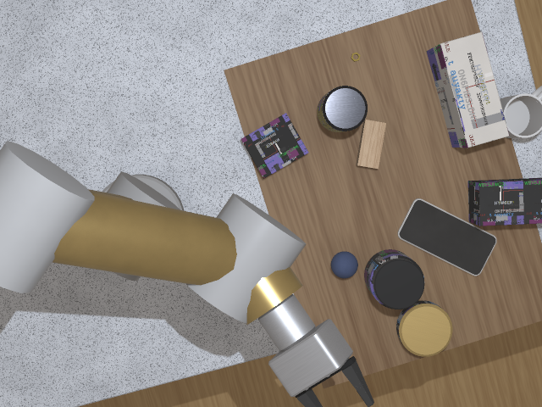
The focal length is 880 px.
What's the range from the camera to the jar @ (394, 279)? It's about 1.3 m away.
From the ball @ (344, 264), how far is the box @ (467, 91)? ~0.3 m
Work out how far the can @ (424, 328) is from the camera's viewpoint. Approximately 1.4 m.
What's the distance to the box @ (467, 91) from the camera position? About 1.3 m.
Depth to the ball @ (344, 264), please. It's 1.4 m away.
How far back from the lens is pixel (285, 366)? Around 1.1 m.
From the camera, how far is pixel (454, 218)? Depth: 1.4 m.
